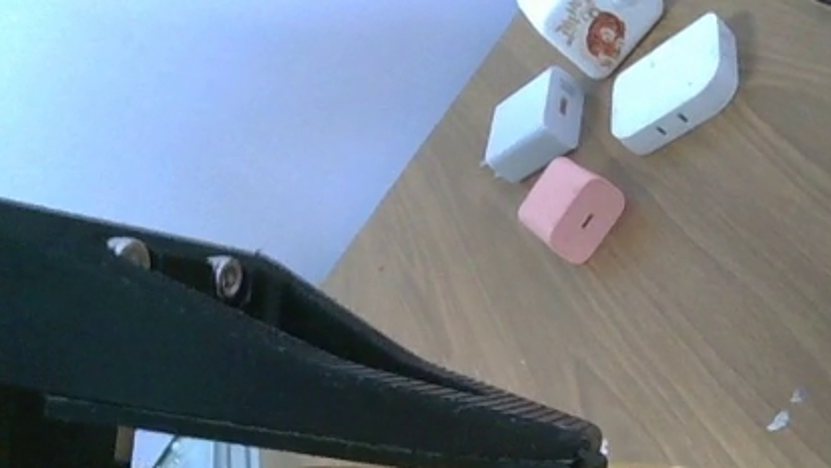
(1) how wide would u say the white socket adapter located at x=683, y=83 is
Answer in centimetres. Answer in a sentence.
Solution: To fit around the white socket adapter located at x=683, y=83, the fingers should spread 6.9 cm.
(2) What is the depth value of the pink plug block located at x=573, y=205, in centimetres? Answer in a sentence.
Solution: From the lens, the pink plug block located at x=573, y=205 is about 38.1 cm away.
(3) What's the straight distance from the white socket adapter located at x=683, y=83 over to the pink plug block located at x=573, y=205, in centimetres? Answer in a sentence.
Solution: Measured in 3D, the distance from the white socket adapter located at x=683, y=83 to the pink plug block located at x=573, y=205 is 7.6 cm.
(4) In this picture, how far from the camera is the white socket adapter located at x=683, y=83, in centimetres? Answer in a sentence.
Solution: The depth of the white socket adapter located at x=683, y=83 is 36.8 cm.
